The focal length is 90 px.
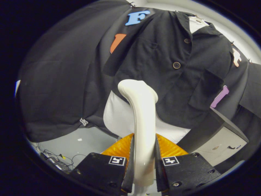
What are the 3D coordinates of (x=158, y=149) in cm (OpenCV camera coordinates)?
(3.1, 7.2, 8.6)

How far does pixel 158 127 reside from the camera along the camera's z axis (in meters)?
0.273

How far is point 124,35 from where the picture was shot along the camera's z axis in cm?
68.7

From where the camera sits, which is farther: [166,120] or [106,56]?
[106,56]

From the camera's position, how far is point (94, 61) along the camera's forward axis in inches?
33.49

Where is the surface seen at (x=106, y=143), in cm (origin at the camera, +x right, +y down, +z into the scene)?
(-41.1, 79.3, 115.7)

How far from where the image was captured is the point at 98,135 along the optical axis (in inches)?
49.02

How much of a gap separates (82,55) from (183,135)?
104.5 centimetres

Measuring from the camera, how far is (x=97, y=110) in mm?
1276

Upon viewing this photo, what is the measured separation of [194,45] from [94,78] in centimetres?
102.8

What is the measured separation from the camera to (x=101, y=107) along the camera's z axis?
4.078ft

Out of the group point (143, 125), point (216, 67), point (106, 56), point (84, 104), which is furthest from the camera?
point (84, 104)

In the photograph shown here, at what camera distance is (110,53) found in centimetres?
82.9

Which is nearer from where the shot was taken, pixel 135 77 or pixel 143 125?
pixel 143 125

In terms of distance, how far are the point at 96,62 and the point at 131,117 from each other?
34.81 inches

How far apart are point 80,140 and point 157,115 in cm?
129.1

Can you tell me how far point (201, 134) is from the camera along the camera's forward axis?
207mm

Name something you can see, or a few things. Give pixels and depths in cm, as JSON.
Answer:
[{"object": "white garment steamer", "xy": [141, 119], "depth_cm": 12.9}, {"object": "black shirt", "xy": [171, 70], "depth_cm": 22.9}]
